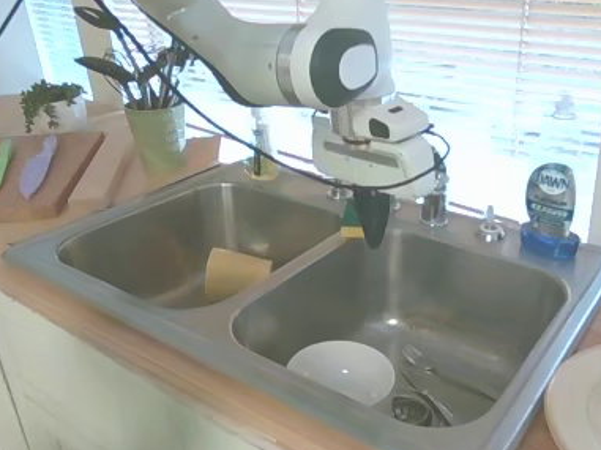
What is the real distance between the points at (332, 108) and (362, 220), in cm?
21.8
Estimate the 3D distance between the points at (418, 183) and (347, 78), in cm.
16.0
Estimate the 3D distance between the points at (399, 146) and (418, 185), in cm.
5.3
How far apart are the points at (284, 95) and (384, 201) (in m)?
0.220
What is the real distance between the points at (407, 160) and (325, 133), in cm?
15.1
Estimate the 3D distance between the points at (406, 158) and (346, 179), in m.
0.129
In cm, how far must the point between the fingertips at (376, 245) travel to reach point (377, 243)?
1.1
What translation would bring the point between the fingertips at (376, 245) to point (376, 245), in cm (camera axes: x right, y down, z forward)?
0.0, -0.1, -1.2
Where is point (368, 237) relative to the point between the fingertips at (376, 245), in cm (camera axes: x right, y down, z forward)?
-1.1, -1.1, -1.3
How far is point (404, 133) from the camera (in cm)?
72.2
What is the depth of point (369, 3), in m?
0.698
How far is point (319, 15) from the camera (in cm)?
67.1
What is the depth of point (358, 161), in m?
0.799
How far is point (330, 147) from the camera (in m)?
0.836
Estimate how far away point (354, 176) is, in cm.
81.6
